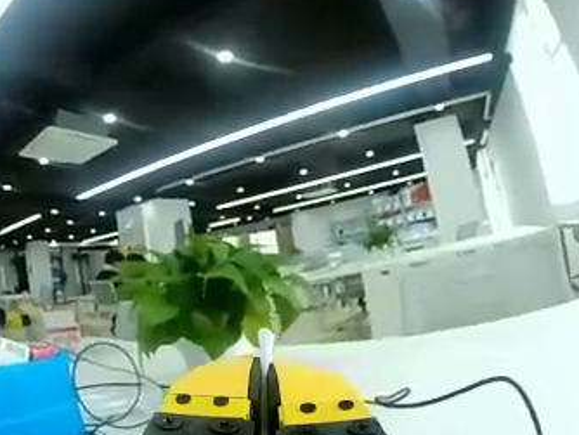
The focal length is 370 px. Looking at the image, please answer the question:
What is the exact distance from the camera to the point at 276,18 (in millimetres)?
2584

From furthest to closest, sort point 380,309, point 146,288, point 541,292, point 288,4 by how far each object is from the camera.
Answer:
point 380,309, point 288,4, point 541,292, point 146,288

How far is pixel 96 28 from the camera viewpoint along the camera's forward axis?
2.252 m

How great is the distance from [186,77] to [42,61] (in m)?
1.363

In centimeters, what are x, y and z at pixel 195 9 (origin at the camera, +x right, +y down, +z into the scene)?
(-69.7, -152.3, 233.6)

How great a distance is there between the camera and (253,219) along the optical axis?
5.059 meters

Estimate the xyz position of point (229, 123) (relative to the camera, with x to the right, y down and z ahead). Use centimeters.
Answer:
(-69.3, -108.1, 413.5)

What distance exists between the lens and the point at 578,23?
4.876ft

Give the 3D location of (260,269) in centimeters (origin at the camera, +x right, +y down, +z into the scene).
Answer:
(-4.9, 9.1, 63.4)

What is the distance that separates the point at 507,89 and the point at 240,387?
16.158 ft

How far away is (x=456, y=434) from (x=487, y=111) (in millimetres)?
5621

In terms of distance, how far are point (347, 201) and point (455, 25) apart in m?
2.740

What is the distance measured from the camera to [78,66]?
2.598m

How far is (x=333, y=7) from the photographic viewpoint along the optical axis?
254.7cm

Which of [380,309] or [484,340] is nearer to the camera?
[484,340]

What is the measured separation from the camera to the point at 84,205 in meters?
5.046

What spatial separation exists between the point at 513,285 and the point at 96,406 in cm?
96.5

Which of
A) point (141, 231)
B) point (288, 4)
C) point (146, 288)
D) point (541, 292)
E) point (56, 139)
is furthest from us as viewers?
point (141, 231)

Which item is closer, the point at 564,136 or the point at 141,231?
the point at 564,136

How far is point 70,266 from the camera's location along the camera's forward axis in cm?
471.6

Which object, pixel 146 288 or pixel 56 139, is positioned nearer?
pixel 146 288

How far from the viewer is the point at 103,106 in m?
3.274

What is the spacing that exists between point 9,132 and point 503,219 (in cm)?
680.3
